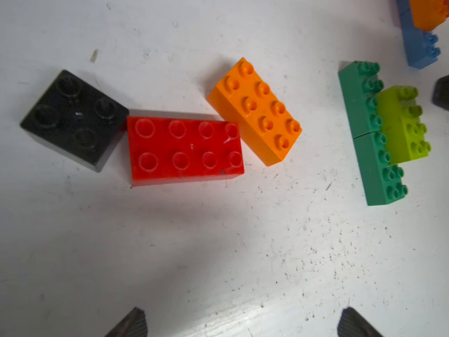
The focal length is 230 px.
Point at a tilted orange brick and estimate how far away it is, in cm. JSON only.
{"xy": [255, 110], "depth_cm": 14.6}
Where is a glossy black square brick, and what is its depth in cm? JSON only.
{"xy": [74, 119], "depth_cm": 10.3}
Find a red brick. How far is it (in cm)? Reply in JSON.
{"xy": [186, 149], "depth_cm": 12.6}
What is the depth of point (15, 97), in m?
0.11
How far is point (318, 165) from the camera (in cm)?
19.8
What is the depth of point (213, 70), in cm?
16.1
